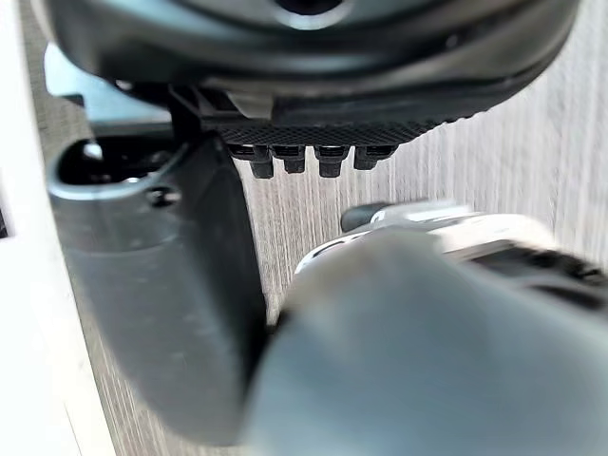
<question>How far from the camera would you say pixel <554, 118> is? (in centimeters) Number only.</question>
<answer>55.4</answer>
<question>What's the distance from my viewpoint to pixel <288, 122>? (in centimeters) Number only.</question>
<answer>6.1</answer>
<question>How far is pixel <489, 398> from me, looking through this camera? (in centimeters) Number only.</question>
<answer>6.2</answer>
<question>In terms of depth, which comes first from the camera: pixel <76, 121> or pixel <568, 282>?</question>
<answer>pixel <568, 282></answer>
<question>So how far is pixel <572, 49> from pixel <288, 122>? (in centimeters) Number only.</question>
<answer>76.1</answer>
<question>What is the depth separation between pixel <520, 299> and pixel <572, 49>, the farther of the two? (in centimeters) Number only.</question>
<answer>44.3</answer>
